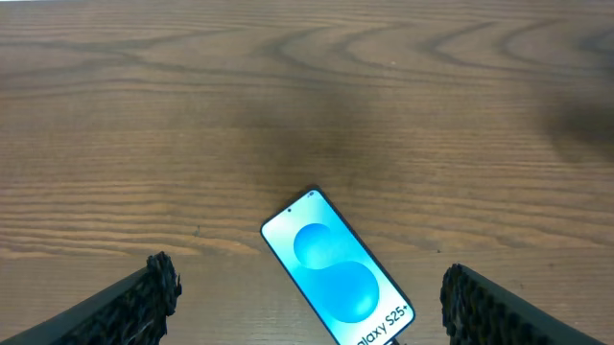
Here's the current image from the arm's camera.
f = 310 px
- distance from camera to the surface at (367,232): 12.5 in
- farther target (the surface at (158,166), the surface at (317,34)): the surface at (317,34)
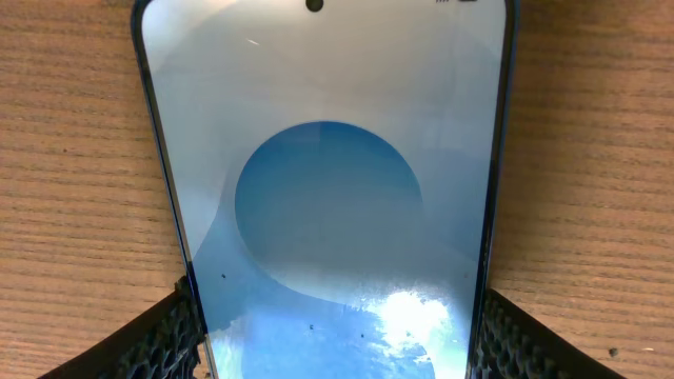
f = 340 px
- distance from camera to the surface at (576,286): 3.6 in
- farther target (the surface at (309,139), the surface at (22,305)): the surface at (22,305)
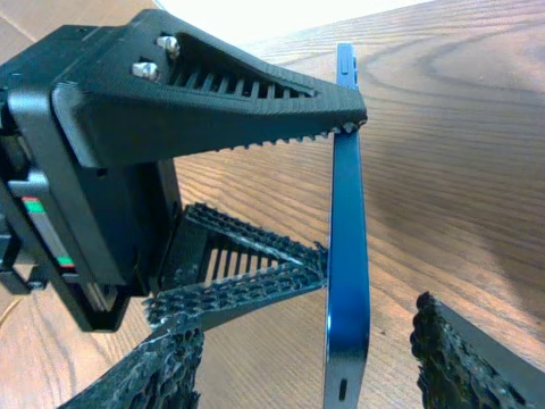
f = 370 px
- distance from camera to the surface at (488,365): 2.5 in
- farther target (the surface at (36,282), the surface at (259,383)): the surface at (259,383)
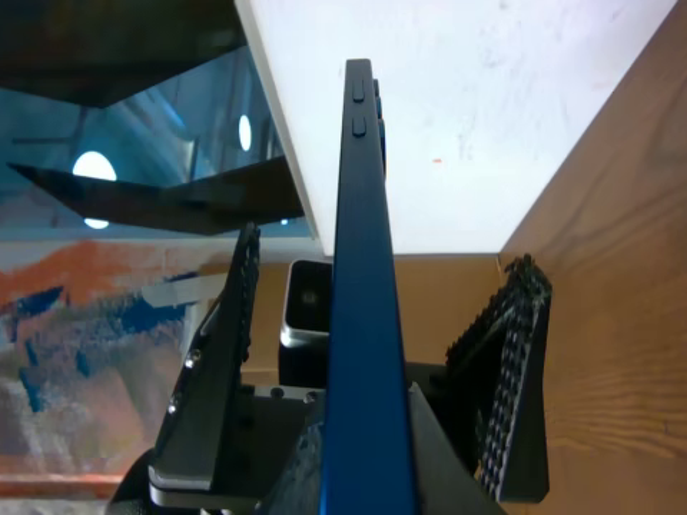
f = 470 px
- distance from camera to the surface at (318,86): 19.2 in
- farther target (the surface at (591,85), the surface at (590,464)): the surface at (590,464)
